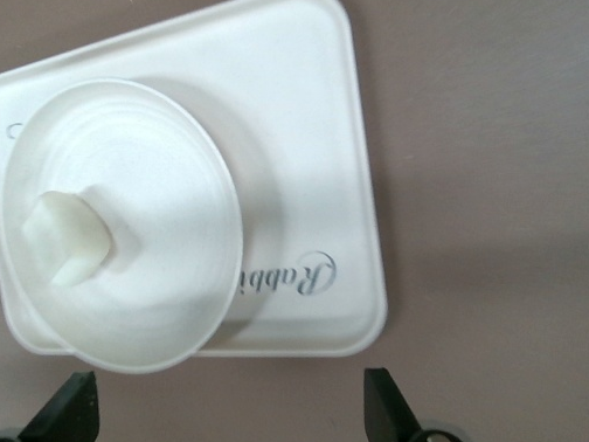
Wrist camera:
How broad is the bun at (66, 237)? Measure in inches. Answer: 2.0
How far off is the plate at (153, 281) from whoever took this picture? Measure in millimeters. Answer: 327
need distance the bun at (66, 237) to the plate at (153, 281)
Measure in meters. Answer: 0.068
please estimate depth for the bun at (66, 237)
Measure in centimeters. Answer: 29.3
